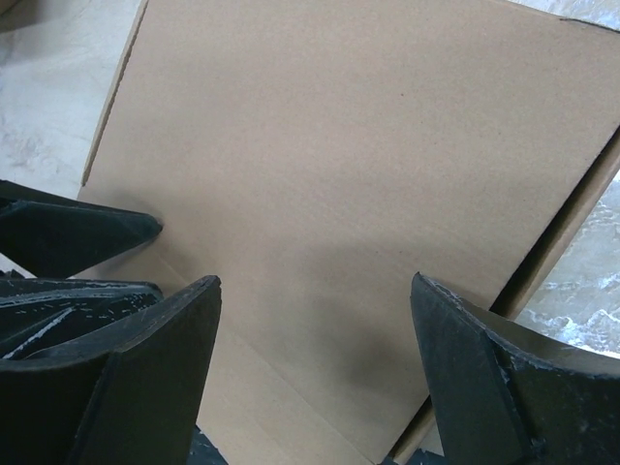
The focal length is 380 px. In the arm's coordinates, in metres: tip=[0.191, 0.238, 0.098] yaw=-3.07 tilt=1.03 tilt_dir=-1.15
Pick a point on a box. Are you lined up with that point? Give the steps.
Box: pixel (324, 150)
Going straight down, the gripper lands at: (339, 281)
Error right in the picture ~ -0.006 m
Error up in the picture ~ 0.060 m
Picture right, in the arm's axes = (cos(yaw), sin(yaw)) = (cos(-3.07), sin(-3.07)) = (-0.997, -0.072)
Picture up, in the arm's axes = (-sin(yaw), cos(yaw)) = (0.072, -0.997)
Move = error right * picture right + error up * picture up = -0.006 * (-0.997, -0.072) + 0.060 * (0.072, -0.997) = (0.010, -0.059) m
Goal = tip + move = (0.191, 0.238) + (0.010, -0.059) = (0.201, 0.179) m
Distance to move = sqrt(0.010**2 + (-0.059)**2) = 0.060 m
Lined up (within 0.02 m)? 0.060 >= 0.02, so no
